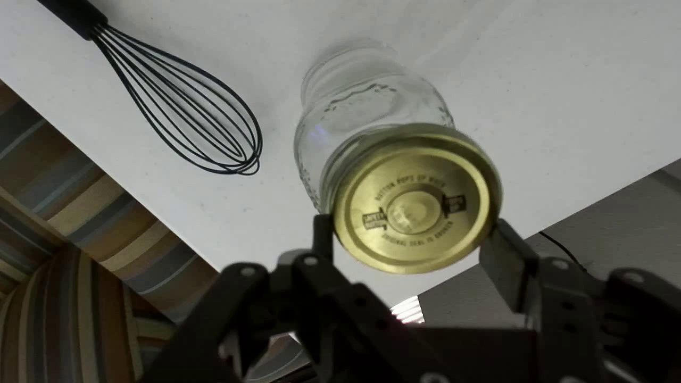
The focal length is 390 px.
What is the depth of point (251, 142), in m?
0.331
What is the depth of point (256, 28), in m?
0.289
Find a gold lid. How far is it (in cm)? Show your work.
Position in the image: (417, 196)
Edge pixels: (359, 259), (474, 144)
Span in the image = √((474 − 359)² + (259 − 144)²) = 163 px
Real span ≈ 6.4 cm
Distance = focal length × real span / span in the image = 390 × 6.4 / 163 = 15.3 cm
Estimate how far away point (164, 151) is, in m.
0.329
